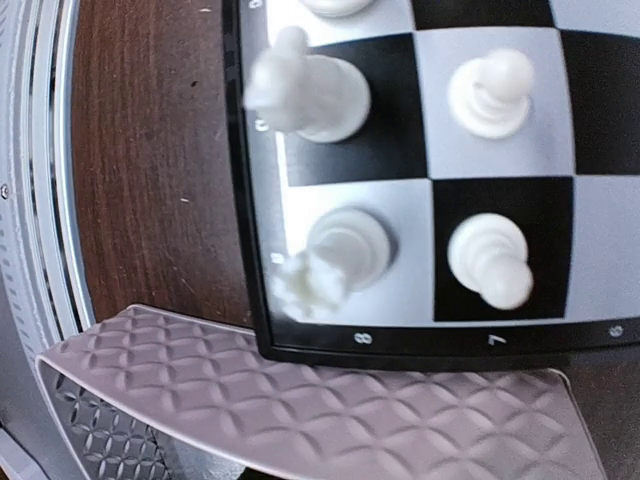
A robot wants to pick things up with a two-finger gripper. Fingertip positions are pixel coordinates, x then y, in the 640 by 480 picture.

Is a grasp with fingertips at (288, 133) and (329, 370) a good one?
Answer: No

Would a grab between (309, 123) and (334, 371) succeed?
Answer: No

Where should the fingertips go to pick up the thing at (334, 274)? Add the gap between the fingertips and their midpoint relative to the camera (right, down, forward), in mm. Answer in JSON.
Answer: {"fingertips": [[342, 174], [344, 332]], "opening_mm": 34, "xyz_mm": [4, 4, 70]}

